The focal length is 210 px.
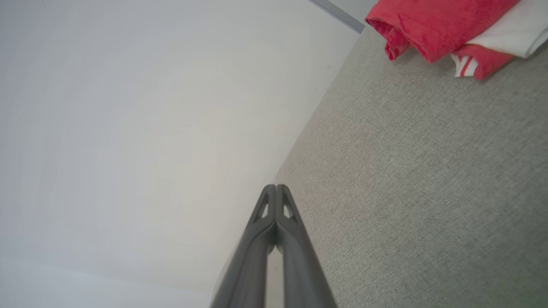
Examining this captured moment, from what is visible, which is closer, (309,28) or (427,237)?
(427,237)

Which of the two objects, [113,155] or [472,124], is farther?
[113,155]

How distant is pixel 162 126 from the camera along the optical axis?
0.553 metres

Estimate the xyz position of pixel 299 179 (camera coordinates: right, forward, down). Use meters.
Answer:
(0.043, 0.332, 0.041)

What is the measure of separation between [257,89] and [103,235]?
66.0 centimetres

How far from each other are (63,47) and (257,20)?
0.422 meters

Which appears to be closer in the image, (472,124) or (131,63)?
(472,124)

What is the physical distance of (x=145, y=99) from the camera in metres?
0.516

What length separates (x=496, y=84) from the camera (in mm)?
132

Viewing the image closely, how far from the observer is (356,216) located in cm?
20.2

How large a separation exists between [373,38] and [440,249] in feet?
0.931

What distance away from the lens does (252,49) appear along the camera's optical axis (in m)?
0.521

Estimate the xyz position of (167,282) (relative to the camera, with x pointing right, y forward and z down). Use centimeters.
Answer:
(-41.4, 82.2, 51.3)

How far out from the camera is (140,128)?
542mm

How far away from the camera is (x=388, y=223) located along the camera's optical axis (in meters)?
0.171

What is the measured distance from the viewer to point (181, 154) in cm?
59.4

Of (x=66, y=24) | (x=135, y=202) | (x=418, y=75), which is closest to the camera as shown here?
(x=418, y=75)

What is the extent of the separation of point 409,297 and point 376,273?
0.029 m

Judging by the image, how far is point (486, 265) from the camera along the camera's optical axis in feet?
0.360

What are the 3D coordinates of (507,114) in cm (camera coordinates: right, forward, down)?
(14.3, 12.2, -2.4)

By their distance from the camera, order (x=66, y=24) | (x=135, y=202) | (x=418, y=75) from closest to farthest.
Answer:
(x=418, y=75) → (x=66, y=24) → (x=135, y=202)

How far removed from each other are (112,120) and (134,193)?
0.725 ft

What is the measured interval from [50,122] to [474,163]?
752 mm
